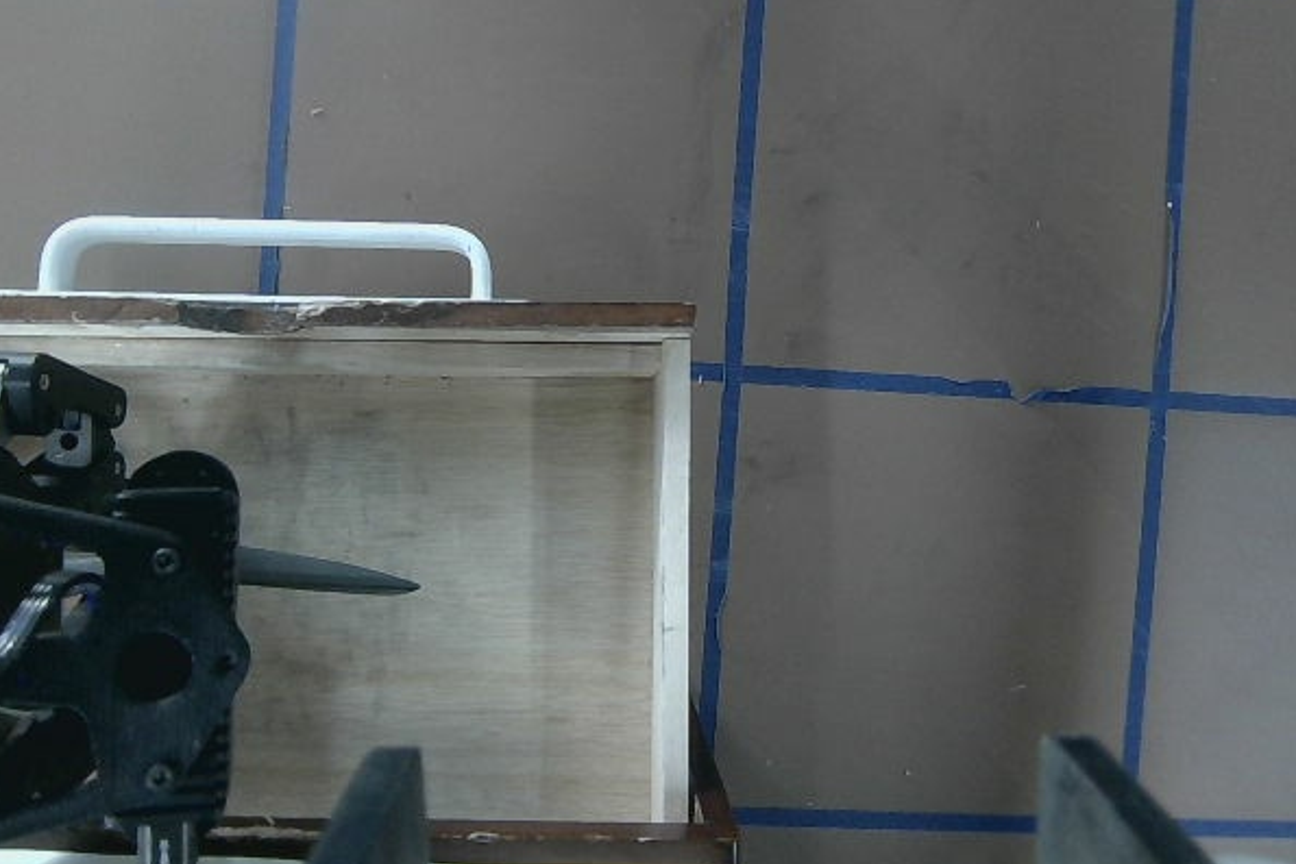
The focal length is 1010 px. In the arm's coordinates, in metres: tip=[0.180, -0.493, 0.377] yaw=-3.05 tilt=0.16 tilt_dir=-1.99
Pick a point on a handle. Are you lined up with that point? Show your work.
Handle: pixel (81, 233)
Where the gripper would land: (637, 558)
Gap right in the picture: about -0.206 m
Gap up in the picture: about 0.131 m
Picture right, in the arm's axes = (cos(yaw), sin(yaw)) = (cos(-3.05), sin(-3.05)) = (-0.996, -0.091)
Picture up, in the arm's axes = (-sin(yaw), cos(yaw)) = (0.091, -0.996)
Move = gap right * picture right + gap up * picture up = -0.206 * (-0.996, -0.091) + 0.131 * (0.091, -0.996) = (0.217, -0.112) m
Target = tip + move = (0.180, -0.493) + (0.217, -0.112) = (0.397, -0.605) m
Length of the move = sqrt(0.217^2 + (-0.112)^2) = 0.244 m
Lined up (within 0.02 m)? 0.244 >= 0.02, so no
